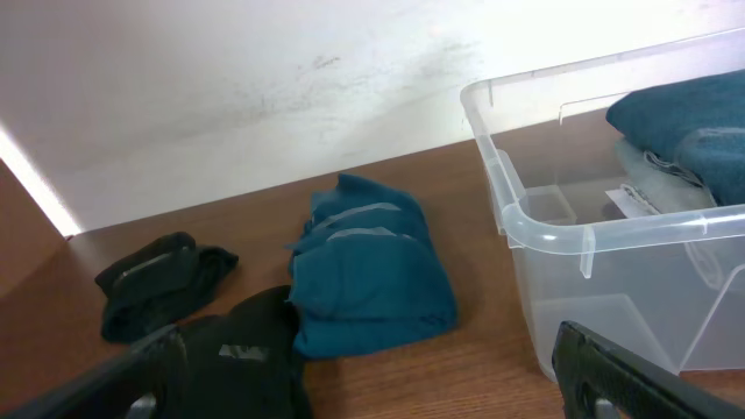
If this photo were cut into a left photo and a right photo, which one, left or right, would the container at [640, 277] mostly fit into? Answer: Right
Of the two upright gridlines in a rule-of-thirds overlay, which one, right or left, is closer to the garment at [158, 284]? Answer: Left
